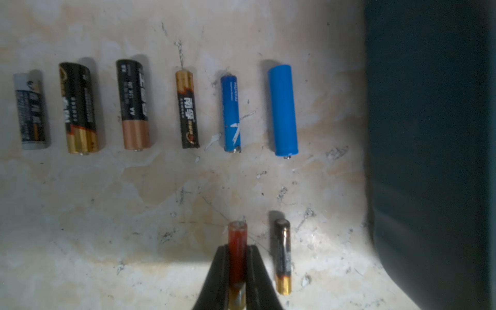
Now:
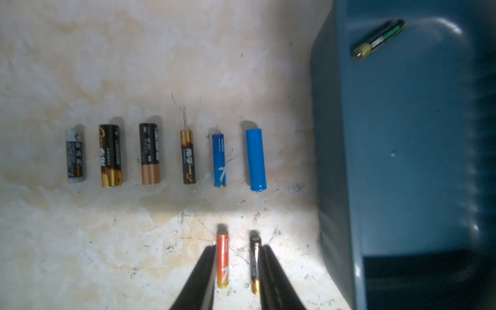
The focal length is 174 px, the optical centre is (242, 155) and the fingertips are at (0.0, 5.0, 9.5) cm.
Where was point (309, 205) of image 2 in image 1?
[354, 177]
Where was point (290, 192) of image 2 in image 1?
[328, 159]
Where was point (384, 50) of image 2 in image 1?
out of view
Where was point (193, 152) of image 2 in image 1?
[194, 103]
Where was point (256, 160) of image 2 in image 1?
[283, 112]
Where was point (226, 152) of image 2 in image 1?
[241, 104]
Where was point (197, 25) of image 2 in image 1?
out of view
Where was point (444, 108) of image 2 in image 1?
out of view
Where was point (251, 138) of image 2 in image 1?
[276, 81]
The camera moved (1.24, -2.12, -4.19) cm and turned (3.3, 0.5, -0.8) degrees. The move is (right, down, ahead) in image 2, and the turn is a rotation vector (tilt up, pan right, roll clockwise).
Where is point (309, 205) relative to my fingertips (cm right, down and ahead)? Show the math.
Match in image 1: (354, 177)
Lens distortion: small
With the camera's turn undone = (354, 177) rotated by (-3.3, -0.5, 0.8) degrees = (352, 189)
Shift in x = 352 - 309 = 43 px
Pixels from centre = 352 - 242 = 110 px
Depth = (focal length * move right - pixels from centre * move ahead) / shift = (174 * 1.24 - 110 * (-4.19)) / 43 = (215.76 - (-460.9)) / 43 = 676.66 / 43 = 15.7 cm
Right of the camera ~ 6.1 cm
Down from the camera ~ 4.2 cm
Offset = (right, down, depth) - fingertips = (6.1, 4.2, 15.7) - (0.0, 5.0, 9.5) = (6.1, -0.8, 6.2) cm
Would the fingertips close on that exact spot? no
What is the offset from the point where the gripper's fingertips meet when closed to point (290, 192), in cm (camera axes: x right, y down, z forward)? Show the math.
Match in image 1: (328, 159)
Lens distortion: small
With the camera's turn undone = (328, 159) rotated by (-3.3, -0.5, 0.8) degrees = (326, 170)
Shift in x = 326 - 290 = 36 px
Pixels from centre = 326 - 242 = 84 px
Depth = (focal length * move right - pixels from centre * move ahead) / shift = (174 * 1.24 - 84 * (-4.19)) / 36 = (215.76 - (-351.96)) / 36 = 567.72 / 36 = 15.8 cm
Right of the camera ~ 4.4 cm
Down from the camera ~ 3.2 cm
Offset = (right, down, depth) - fingertips = (4.4, 3.2, 15.8) - (0.0, 5.0, 9.5) = (4.4, -1.8, 6.3) cm
Would the fingertips close on that exact spot? no
